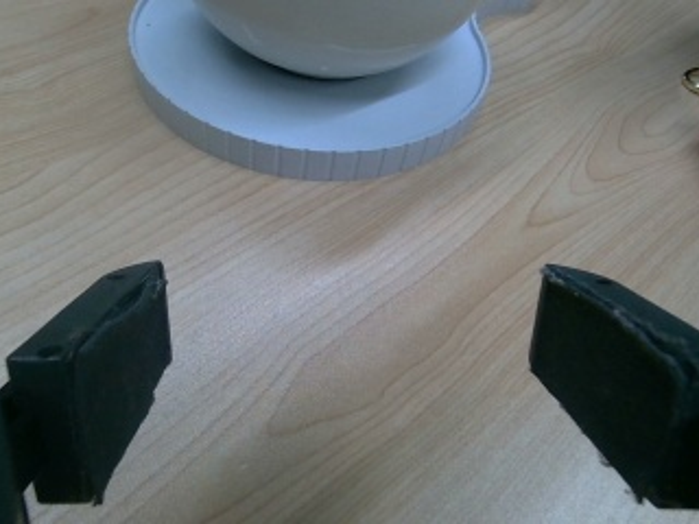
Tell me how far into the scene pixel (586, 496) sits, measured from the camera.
140 mm
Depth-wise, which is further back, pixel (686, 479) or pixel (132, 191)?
pixel (132, 191)
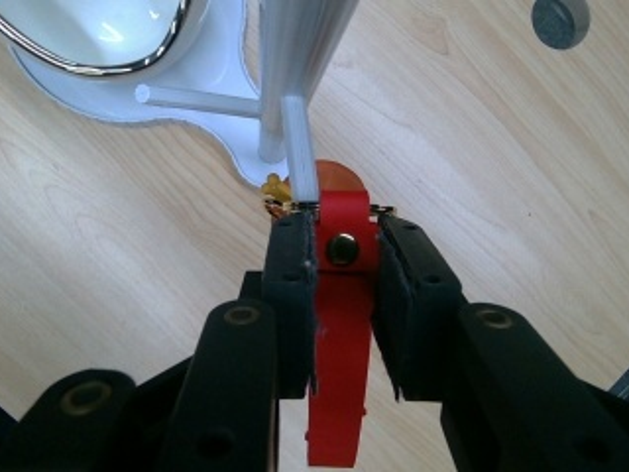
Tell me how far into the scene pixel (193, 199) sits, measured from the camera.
317 mm
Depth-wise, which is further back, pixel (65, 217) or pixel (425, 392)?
pixel (65, 217)
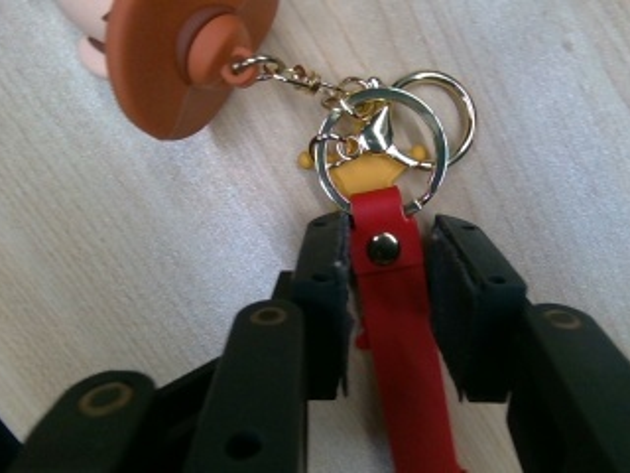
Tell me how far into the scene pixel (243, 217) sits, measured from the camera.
113 mm
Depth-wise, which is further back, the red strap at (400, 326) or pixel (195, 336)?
pixel (195, 336)
